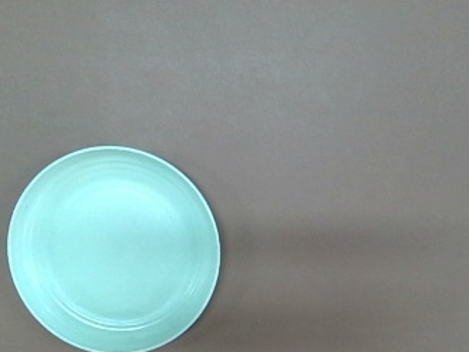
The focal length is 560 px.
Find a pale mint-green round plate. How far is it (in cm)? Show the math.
Position in the image: (115, 258)
Edge pixels: (7, 250), (219, 250)
Size in pixels = 219 - 7 = 212 px
True size ≈ 19.9 cm
Depth = focal length × true size / size in pixels = 560 × 19.9 / 212 = 52.6 cm
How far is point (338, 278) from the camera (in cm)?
53.6
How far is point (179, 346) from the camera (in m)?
0.555
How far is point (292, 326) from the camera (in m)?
0.547
